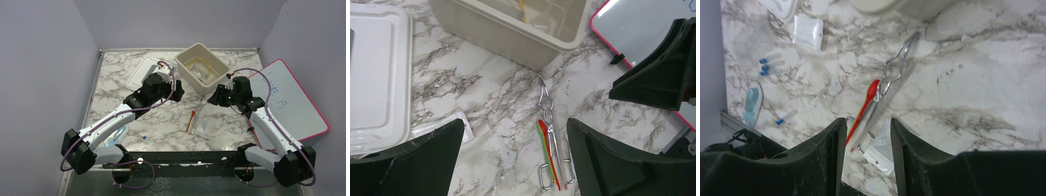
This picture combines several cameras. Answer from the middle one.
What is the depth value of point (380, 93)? From the lens, point (380, 93) is about 31.1 cm away.
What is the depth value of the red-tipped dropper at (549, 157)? From the lens, the red-tipped dropper at (549, 157) is about 36.2 cm away.
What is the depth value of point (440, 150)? From the lens, point (440, 150) is about 10.4 cm away.
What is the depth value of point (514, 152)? From the lens, point (514, 152) is about 35.6 cm away.
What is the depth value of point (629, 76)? From the lens, point (629, 76) is about 27.5 cm away.
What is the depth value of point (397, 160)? From the lens, point (397, 160) is about 6.9 cm away.
